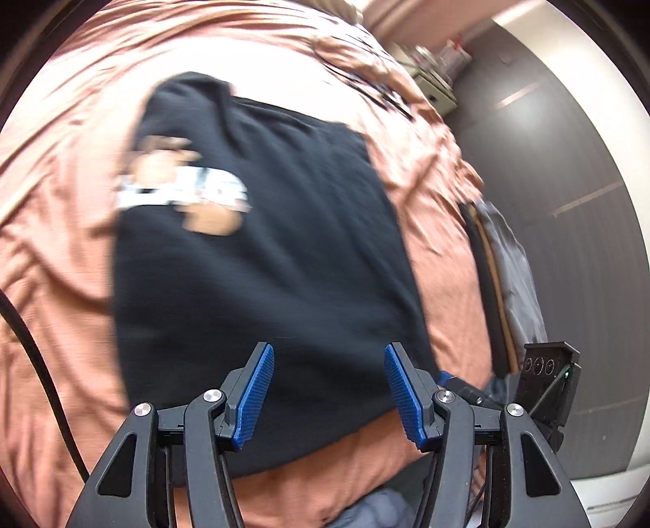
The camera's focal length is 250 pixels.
<question>Determine the distance from the spot at (470,297) to the spot at (339,210). (in cm)</question>
<answer>27.0 centimetres</answer>
<question>Tell me the distance from the camera to the spot at (514,370). (in cm)</question>
<answer>32.1 centimetres</answer>
<question>In this picture, how far from the camera is the spot at (485,154), in cm?</question>
<answer>109.6 centimetres</answer>
<question>Say the depth of the spot at (339,210). (in cm)</question>
<answer>23.1 centimetres</answer>
